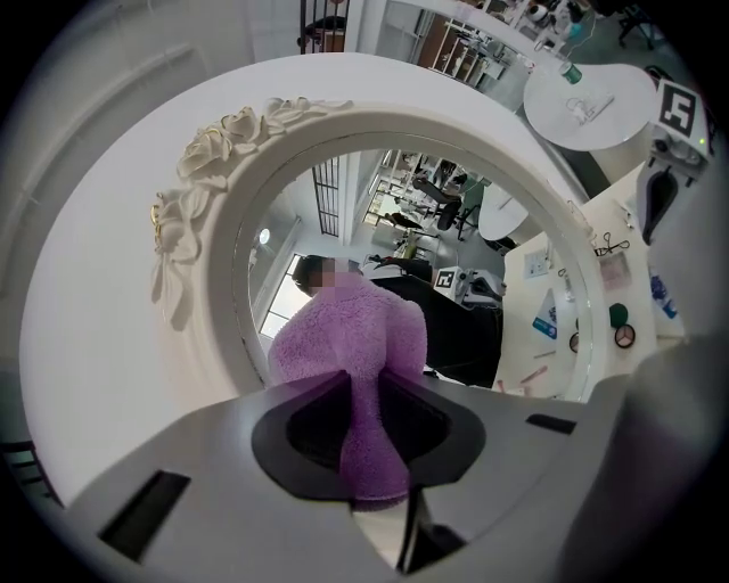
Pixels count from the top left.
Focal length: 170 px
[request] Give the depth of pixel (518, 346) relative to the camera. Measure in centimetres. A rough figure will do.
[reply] 49 centimetres
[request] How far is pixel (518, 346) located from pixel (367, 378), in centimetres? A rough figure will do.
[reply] 72 centimetres
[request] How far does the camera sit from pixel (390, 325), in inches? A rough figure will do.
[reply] 4 inches
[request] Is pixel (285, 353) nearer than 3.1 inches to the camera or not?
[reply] no
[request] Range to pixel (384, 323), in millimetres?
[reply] 108 millimetres
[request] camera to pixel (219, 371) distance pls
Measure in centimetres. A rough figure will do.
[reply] 7 centimetres
